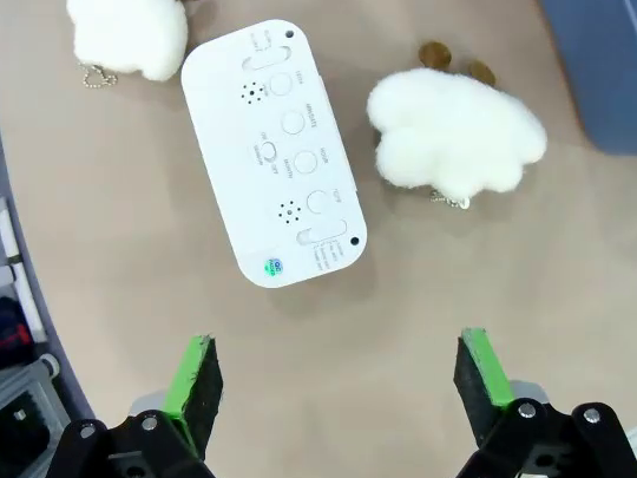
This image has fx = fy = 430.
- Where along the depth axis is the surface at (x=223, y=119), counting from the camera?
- 0.211 m
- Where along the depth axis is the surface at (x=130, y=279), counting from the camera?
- 0.279 m
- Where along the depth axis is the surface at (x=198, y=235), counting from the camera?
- 0.271 m
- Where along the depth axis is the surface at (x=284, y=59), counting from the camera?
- 0.204 m
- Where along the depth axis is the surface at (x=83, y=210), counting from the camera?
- 0.272 m
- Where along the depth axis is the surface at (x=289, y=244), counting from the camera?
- 0.218 m
